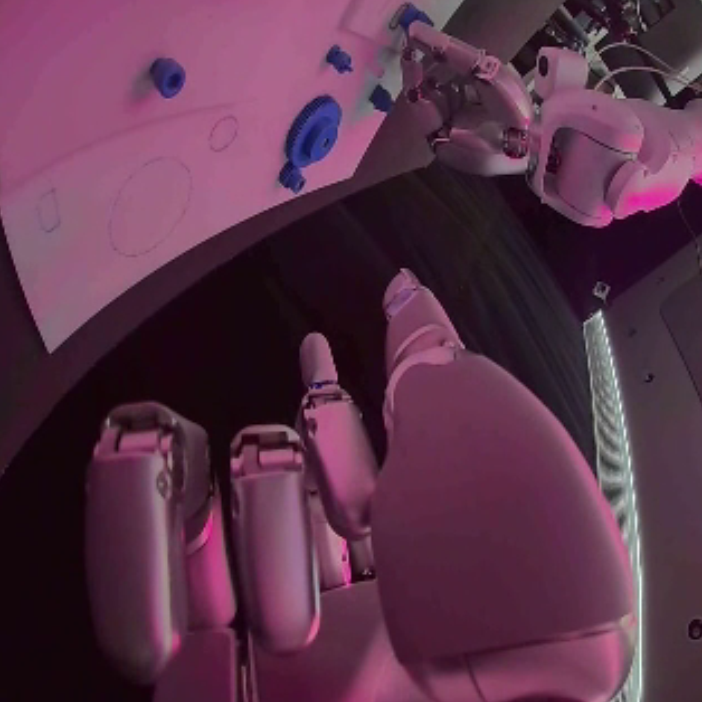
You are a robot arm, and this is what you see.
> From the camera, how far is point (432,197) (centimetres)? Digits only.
142.4
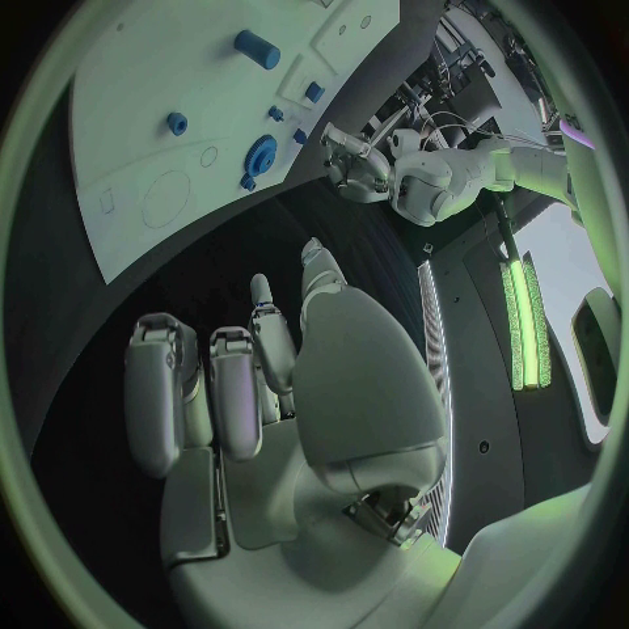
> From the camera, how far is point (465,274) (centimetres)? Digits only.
173.2
